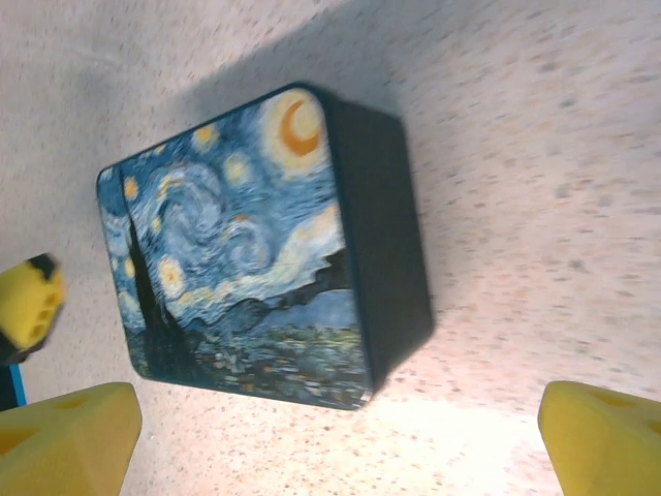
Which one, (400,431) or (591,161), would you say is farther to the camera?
(400,431)

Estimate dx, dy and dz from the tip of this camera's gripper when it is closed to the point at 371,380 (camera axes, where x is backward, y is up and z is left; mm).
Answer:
(-60, -14, -13)

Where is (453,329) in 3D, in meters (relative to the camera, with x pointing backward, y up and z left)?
(-0.208, -0.040, -0.063)

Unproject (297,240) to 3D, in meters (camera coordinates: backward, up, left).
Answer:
(-0.160, 0.005, 0.013)

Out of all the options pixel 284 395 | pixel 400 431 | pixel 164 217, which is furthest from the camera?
pixel 400 431

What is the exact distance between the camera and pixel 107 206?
23.8 centimetres

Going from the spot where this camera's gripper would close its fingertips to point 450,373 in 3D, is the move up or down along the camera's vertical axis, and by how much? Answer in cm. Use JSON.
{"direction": "down", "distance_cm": 2.9}

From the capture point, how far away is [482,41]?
0.181m

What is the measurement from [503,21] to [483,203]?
0.261 ft

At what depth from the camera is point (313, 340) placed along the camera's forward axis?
16.4cm

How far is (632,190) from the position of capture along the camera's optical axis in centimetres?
15.8

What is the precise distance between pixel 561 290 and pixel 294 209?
12.2 cm

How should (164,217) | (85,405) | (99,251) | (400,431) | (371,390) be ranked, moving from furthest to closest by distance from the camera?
1. (99,251)
2. (400,431)
3. (164,217)
4. (371,390)
5. (85,405)

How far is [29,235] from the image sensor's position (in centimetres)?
49.7

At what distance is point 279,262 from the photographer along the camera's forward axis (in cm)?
16.7

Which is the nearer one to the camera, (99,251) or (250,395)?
(250,395)

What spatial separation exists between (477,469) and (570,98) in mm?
185

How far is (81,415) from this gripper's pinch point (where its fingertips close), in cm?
5.2

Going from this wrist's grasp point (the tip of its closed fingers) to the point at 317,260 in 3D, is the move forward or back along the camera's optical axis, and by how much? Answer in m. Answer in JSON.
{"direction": "forward", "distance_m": 0.064}

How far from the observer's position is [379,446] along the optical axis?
24.5cm

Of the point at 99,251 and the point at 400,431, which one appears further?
the point at 99,251

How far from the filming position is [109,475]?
84mm

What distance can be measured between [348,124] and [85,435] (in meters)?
0.127

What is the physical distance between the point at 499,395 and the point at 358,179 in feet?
0.426

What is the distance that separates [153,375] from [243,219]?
127mm

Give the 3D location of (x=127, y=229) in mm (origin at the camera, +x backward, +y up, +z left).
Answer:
(-229, 13, 117)

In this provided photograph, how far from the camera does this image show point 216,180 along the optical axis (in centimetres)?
18.1
